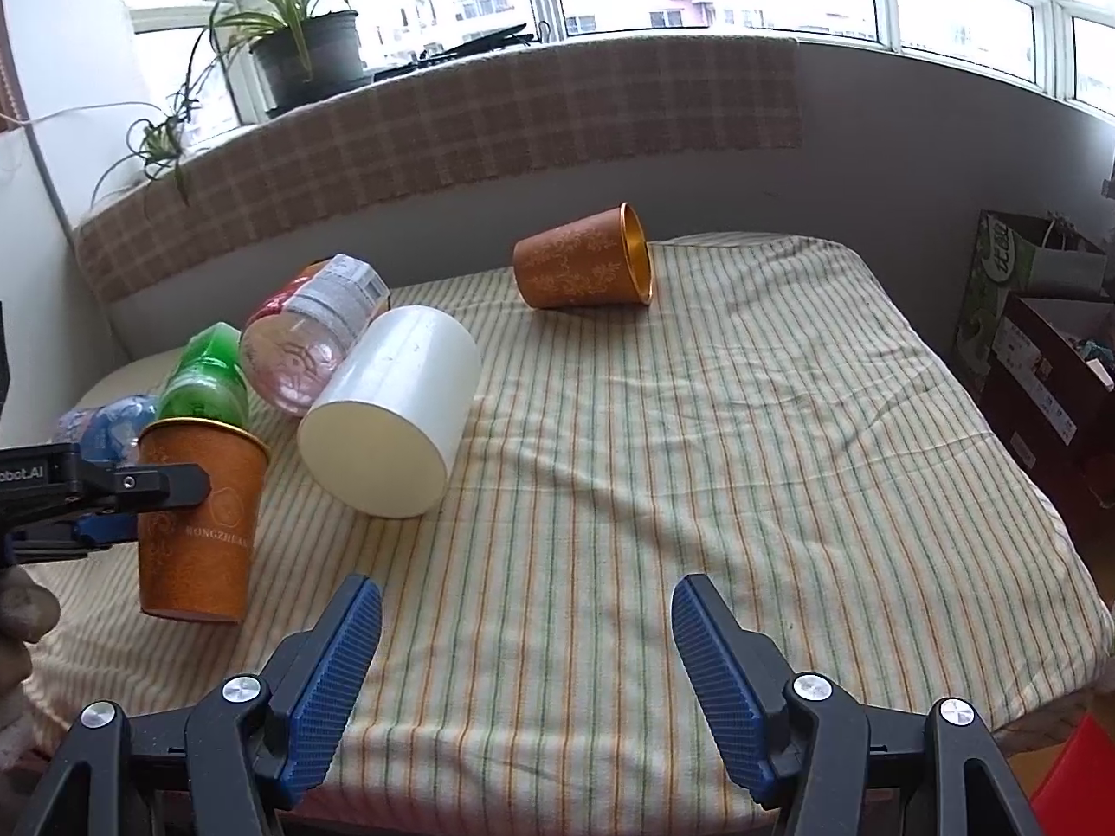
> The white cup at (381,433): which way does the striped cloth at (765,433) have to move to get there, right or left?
left
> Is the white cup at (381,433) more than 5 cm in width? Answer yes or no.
yes
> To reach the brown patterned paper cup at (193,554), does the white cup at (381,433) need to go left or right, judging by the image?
left
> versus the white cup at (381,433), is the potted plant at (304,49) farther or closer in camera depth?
farther
